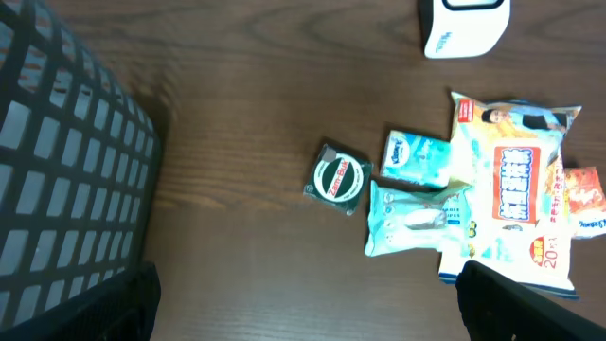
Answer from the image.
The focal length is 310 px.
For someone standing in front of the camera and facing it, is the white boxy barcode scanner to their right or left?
left
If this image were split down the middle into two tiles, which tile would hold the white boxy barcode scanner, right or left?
right
